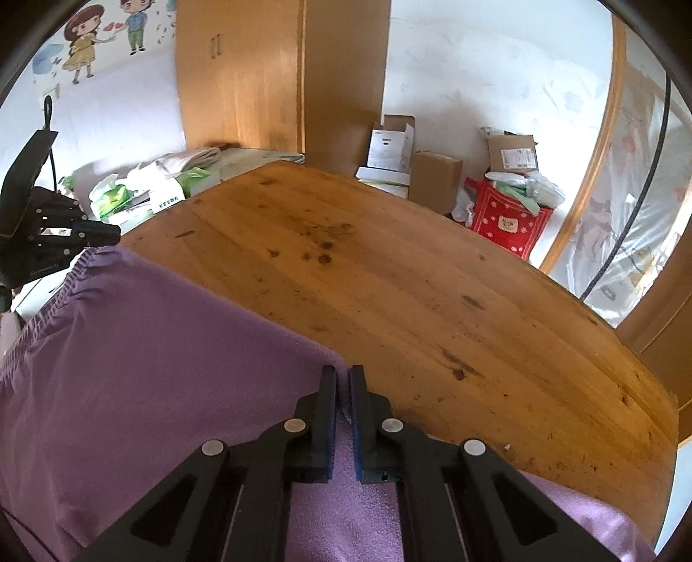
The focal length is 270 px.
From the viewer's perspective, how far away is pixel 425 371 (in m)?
0.16

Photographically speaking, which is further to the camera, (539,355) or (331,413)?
(539,355)

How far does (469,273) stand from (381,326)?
10.9 cm

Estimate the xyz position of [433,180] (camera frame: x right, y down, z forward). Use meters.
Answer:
(0.336, -0.462, 0.883)

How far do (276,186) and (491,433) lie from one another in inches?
14.10

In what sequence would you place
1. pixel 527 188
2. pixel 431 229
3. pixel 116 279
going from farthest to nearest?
pixel 527 188 → pixel 431 229 → pixel 116 279

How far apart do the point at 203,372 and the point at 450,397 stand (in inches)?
5.79

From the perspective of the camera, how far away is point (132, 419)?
0.356ft

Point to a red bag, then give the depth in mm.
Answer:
(506, 221), 783 mm

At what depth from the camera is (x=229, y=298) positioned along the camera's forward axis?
19.3 centimetres

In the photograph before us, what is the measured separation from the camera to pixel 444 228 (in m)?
0.27

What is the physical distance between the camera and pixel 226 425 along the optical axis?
11.7 centimetres

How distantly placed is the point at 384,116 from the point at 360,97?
0.23m

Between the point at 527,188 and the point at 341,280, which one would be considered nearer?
the point at 341,280

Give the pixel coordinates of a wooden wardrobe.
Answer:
[260, 78]

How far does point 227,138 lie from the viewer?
2.798 feet

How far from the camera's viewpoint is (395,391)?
0.15 m

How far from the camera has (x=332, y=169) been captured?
3.130ft

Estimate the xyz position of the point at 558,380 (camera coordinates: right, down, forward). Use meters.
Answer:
(0.170, 0.061, 0.153)
